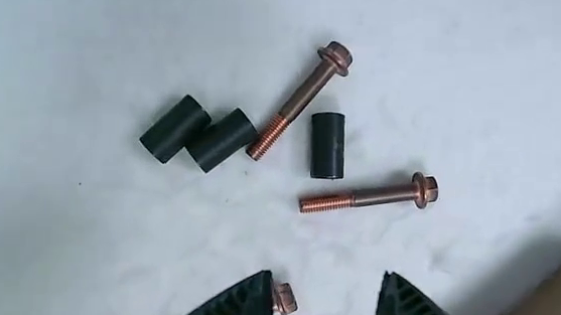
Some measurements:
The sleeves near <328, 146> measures 1.7 cm across.
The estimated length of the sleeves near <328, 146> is 3.4 cm.
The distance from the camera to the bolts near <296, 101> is 23.2 cm.
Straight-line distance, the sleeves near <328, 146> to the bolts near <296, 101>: 2.9 cm.
